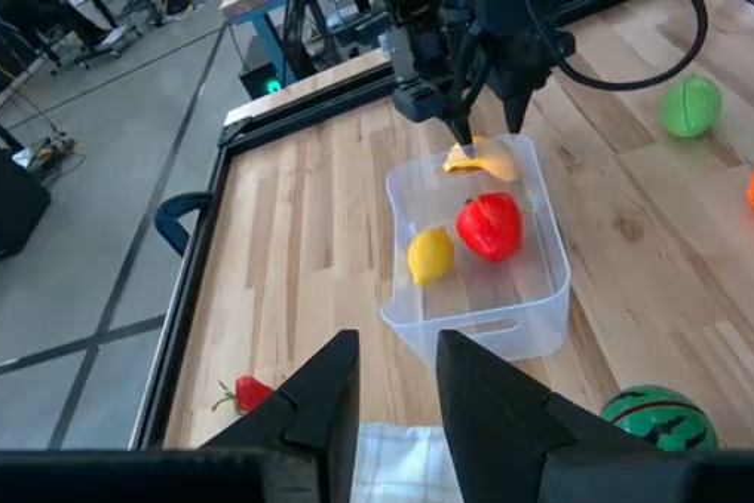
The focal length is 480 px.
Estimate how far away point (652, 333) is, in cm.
36.3
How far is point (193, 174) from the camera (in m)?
3.072
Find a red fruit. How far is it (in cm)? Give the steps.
Location: (489, 224)
Edges: (489, 193), (489, 260)
Size in pixels = 260 - 193 = 67 px
Actual size ≈ 6.3 cm
Depth = focal length · actual size / size in pixels = 480 · 6.3 / 67 = 45.1 cm
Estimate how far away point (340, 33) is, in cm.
251.5
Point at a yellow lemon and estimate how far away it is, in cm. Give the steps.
Location: (432, 255)
Edges: (423, 232), (439, 280)
Size in pixels = √((439 - 423)² + (280 - 232)²) = 51 px
Actual size ≈ 5.0 cm
Depth = focal length · actual size / size in pixels = 480 · 5.0 / 51 = 47.1 cm
